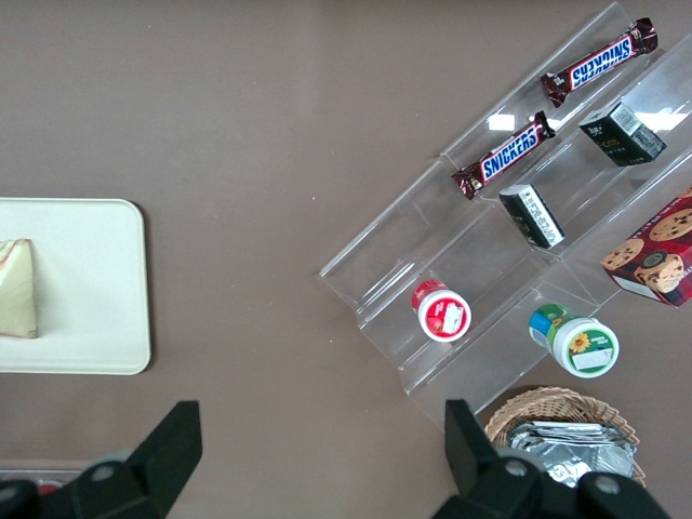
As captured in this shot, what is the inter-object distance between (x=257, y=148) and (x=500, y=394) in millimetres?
465

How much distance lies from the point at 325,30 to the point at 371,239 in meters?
0.281

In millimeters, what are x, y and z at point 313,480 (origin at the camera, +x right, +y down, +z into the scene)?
(-61, 344, 660)

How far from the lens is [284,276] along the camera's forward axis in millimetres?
612

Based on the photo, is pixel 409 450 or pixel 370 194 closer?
pixel 370 194

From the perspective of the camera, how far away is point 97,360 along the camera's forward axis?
2.089ft

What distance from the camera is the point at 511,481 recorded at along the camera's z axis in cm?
9.5

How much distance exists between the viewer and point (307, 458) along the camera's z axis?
0.654 meters

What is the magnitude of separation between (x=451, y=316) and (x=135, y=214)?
45.5 centimetres

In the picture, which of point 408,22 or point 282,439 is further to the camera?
point 282,439

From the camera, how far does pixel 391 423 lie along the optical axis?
64.1 cm

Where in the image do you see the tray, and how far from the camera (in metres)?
(88, 292), 0.625 metres

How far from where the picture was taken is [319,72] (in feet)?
1.874

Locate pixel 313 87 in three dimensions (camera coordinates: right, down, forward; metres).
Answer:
(-0.053, -0.227, 0.574)

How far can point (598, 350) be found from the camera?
0.377 metres

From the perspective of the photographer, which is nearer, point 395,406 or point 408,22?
point 408,22

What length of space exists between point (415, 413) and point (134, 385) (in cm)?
42.1

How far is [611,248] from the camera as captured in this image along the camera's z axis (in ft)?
1.691
